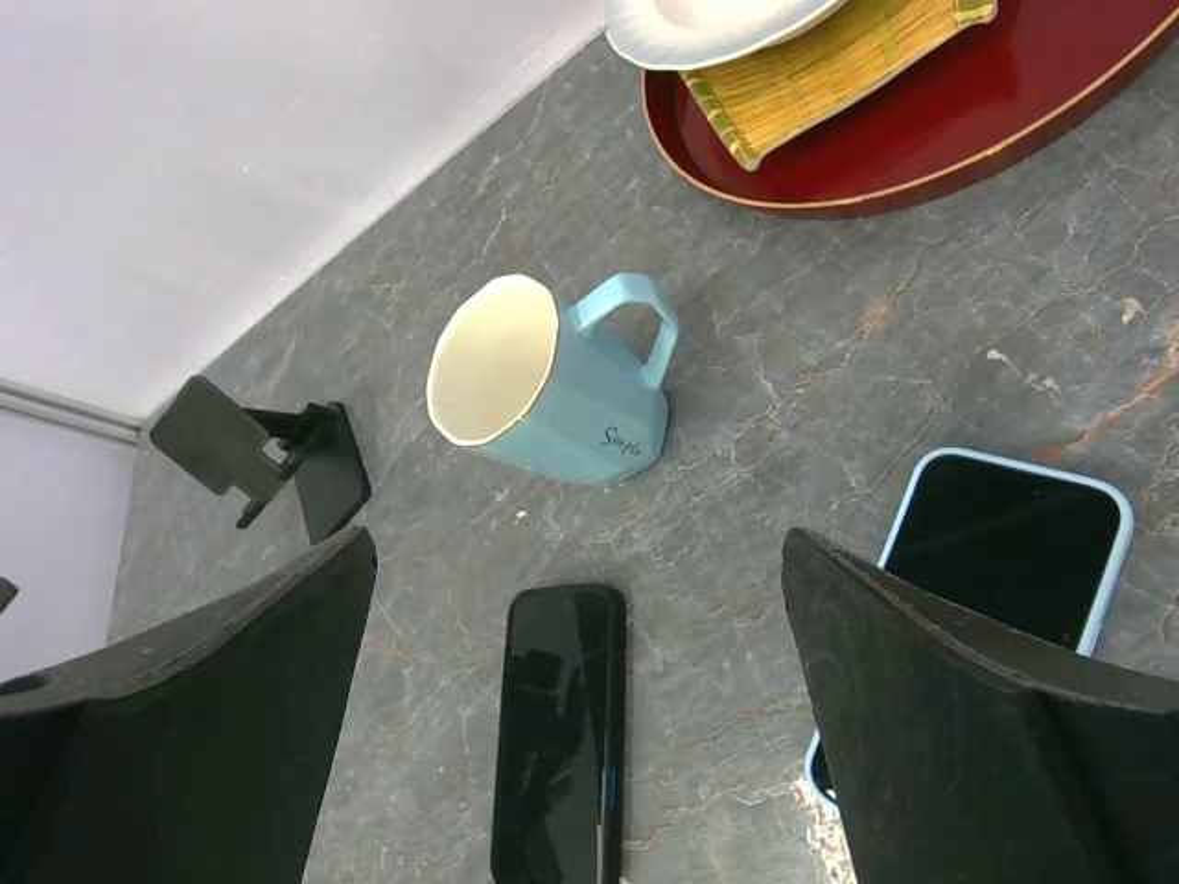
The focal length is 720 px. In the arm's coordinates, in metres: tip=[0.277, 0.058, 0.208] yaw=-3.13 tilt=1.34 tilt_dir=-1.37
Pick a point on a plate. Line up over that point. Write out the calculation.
Plate: pixel (1004, 87)
Where the gripper would land: (880, 643)
Gap right in the image ≈ 0.100 m
Gap up in the image ≈ 0.236 m
Image right, in the arm's axes = (cos(yaw), sin(yaw)) = (cos(-3.13), sin(-3.13)) = (-1.000, -0.012)
Image up, in the arm's axes = (-sin(yaw), cos(yaw)) = (0.012, -1.000)
Move = gap right × image right + gap up × image up = 0.100 × (-1.000, -0.012) + 0.236 × (0.012, -1.000) = (-0.097, -0.237) m
Target = tip + move = (0.277, 0.058) + (-0.097, -0.237) = (0.180, -0.179) m
Distance to move = √((-0.097)² + (-0.237)²) = 0.256 m
Lined up before moving (within 0.02 m)? 0.256 ≥ 0.02, so no
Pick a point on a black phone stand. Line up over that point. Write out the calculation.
Black phone stand: pixel (214, 437)
Where the gripper would land: (880, 643)
Gap right in the image ≈ -0.403 m
Gap up in the image ≈ 0.168 m
Image right, in the arm's axes = (cos(yaw), sin(yaw)) = (cos(-3.13), sin(-3.13)) = (-1.000, -0.012)
Image up, in the arm's axes = (-sin(yaw), cos(yaw)) = (0.012, -1.000)
Move = gap right × image right + gap up × image up = -0.403 × (-1.000, -0.012) + 0.168 × (0.012, -1.000) = (0.405, -0.163) m
Target = tip + move = (0.277, 0.058) + (0.405, -0.163) = (0.682, -0.105) m
Distance to move = √(0.405² + (-0.163)²) = 0.437 m
Lined up before moving (within 0.02 m)? 0.437 ≥ 0.02, so no
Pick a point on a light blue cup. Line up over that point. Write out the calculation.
Light blue cup: pixel (535, 387)
Where the gripper would land: (880, 643)
Gap right in the image ≈ -0.106 m
Gap up in the image ≈ 0.113 m
Image right, in the arm's axes = (cos(yaw), sin(yaw)) = (cos(-3.13), sin(-3.13)) = (-1.000, -0.012)
Image up, in the arm's axes = (-sin(yaw), cos(yaw)) = (0.012, -1.000)
Move = gap right × image right + gap up × image up = -0.106 × (-1.000, -0.012) + 0.113 × (0.012, -1.000) = (0.107, -0.112) m
Target = tip + move = (0.277, 0.058) + (0.107, -0.112) = (0.384, -0.054) m
Distance to move = √(0.107² + (-0.112)²) = 0.155 m
Lined up before moving (within 0.02 m)? 0.155 ≥ 0.02, so no
